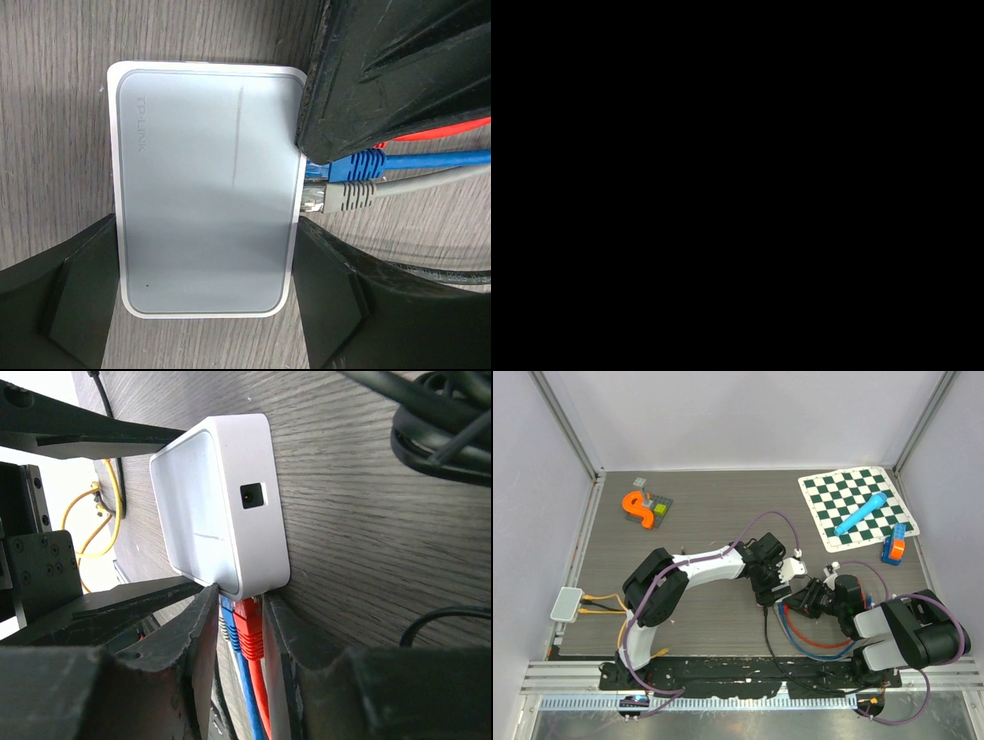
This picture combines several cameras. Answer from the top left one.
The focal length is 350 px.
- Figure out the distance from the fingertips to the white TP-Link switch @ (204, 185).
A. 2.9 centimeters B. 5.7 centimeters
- A. 2.9 centimeters
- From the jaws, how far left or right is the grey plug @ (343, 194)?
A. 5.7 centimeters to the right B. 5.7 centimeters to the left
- A. 5.7 centimeters to the right
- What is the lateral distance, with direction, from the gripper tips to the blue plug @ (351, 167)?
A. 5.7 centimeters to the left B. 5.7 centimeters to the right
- B. 5.7 centimeters to the right
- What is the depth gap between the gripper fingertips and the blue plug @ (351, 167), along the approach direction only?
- 0.6 centimeters
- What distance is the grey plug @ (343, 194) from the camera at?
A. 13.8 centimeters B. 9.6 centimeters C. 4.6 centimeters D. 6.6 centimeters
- A. 13.8 centimeters
